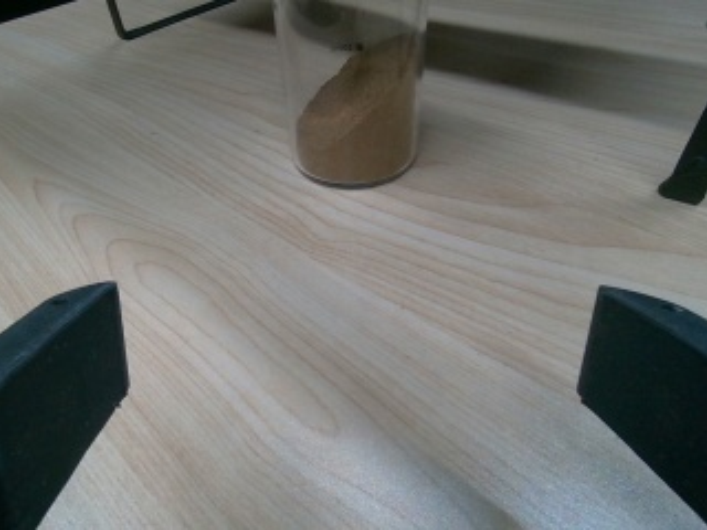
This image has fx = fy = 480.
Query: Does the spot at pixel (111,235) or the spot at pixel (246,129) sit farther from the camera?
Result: the spot at pixel (246,129)
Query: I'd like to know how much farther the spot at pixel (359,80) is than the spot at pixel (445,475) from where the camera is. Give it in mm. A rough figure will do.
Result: 54 mm
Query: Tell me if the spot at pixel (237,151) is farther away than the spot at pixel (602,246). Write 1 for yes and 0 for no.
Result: 1
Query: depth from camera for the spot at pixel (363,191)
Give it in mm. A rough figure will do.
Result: 183 mm
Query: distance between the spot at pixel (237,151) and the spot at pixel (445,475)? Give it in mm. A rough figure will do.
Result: 158 mm
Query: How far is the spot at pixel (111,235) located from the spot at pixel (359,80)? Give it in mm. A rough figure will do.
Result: 106 mm
